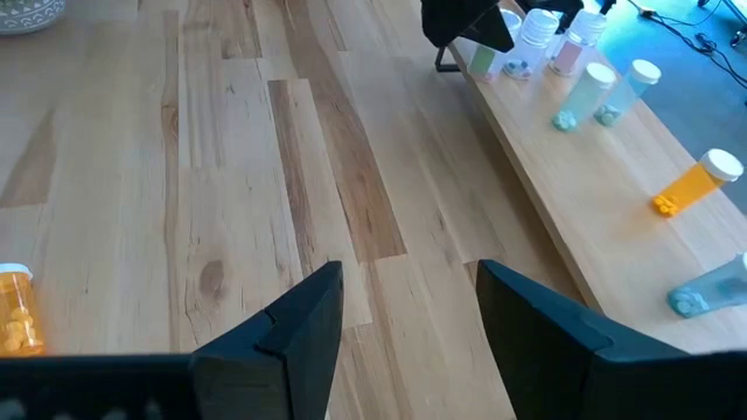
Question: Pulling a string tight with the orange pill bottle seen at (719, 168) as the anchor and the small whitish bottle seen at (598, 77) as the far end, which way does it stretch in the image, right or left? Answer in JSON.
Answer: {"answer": "left"}

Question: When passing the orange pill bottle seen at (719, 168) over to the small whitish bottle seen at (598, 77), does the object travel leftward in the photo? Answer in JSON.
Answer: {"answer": "yes"}

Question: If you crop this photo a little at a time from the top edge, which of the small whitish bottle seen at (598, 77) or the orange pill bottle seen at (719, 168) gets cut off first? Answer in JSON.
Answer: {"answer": "the small whitish bottle"}

